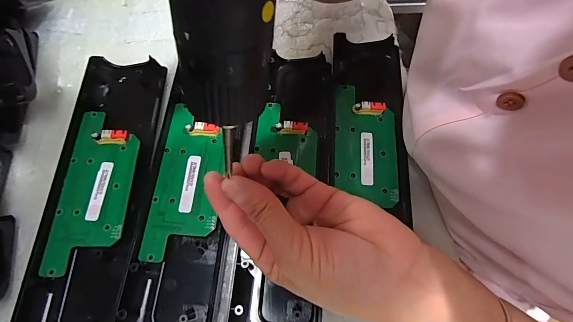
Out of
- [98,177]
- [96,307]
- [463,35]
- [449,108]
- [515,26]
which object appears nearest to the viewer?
[515,26]

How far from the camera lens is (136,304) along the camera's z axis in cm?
22.9

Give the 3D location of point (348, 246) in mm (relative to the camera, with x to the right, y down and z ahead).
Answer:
(31, 43, 158)

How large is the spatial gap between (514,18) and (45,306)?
33.3cm

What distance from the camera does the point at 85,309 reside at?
0.768 feet

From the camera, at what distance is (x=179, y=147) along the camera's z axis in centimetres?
27.2

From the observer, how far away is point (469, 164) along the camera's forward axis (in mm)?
171

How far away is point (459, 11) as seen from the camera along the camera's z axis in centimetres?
15.8

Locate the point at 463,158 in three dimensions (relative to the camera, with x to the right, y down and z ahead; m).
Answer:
(0.099, -0.001, 0.175)

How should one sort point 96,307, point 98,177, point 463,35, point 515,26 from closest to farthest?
point 515,26 < point 463,35 < point 96,307 < point 98,177

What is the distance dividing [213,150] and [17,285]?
179 millimetres

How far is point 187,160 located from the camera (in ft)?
0.878

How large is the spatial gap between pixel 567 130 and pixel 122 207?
28.0cm

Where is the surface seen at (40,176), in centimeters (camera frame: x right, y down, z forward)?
(-21.0, 1.3, 26.8)

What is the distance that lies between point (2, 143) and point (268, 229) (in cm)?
25.0

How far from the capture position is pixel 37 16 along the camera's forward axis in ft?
1.068

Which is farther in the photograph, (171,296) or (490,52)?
(171,296)

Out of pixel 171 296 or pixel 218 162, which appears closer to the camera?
pixel 171 296

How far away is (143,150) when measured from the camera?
0.276m

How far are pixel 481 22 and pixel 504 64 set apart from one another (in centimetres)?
2.3

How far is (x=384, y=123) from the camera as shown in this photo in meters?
0.284

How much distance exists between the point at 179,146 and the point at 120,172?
5.1 cm
